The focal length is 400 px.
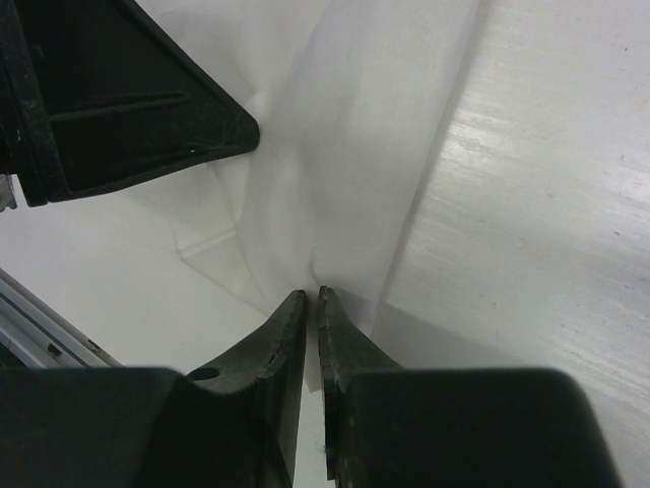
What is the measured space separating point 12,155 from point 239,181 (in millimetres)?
87

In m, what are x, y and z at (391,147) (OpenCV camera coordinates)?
(0.024, -0.037, 0.148)

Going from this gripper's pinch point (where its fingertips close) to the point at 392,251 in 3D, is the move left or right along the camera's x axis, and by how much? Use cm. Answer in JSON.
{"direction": "right", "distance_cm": 3.0}

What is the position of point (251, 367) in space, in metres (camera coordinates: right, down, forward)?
(-0.015, 0.023, 0.078)

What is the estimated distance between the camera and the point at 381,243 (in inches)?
6.01

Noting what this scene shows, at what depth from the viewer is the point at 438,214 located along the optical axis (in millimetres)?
142

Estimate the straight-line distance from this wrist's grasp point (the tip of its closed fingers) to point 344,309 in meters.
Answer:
0.018

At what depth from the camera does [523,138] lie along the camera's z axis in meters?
0.128

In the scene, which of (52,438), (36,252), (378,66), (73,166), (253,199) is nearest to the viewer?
(52,438)

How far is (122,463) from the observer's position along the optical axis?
1.16 inches

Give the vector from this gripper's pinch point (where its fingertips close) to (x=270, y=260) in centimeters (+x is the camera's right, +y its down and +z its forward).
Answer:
(-1.9, -1.3, 2.6)

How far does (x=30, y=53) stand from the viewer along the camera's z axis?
0.354 feet

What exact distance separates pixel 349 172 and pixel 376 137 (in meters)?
0.016

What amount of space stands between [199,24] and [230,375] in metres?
0.174

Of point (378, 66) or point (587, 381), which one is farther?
point (378, 66)

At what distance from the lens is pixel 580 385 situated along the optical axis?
12.6 cm

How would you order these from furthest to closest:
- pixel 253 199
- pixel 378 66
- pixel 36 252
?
1. pixel 36 252
2. pixel 253 199
3. pixel 378 66

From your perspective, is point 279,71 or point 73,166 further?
point 279,71

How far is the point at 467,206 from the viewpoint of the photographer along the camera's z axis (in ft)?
0.451

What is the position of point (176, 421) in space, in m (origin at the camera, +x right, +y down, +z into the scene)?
(-0.012, 0.014, 0.032)

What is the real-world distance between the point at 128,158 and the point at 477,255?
4.83 inches

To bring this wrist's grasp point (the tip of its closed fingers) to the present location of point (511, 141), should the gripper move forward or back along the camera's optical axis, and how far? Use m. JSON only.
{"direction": "back", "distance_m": 0.019}

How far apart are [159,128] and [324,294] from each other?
0.267 feet

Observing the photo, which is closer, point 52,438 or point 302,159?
point 52,438

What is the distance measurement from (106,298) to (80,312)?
0.089ft

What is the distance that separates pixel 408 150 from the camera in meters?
0.145

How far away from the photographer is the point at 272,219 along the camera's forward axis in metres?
0.173
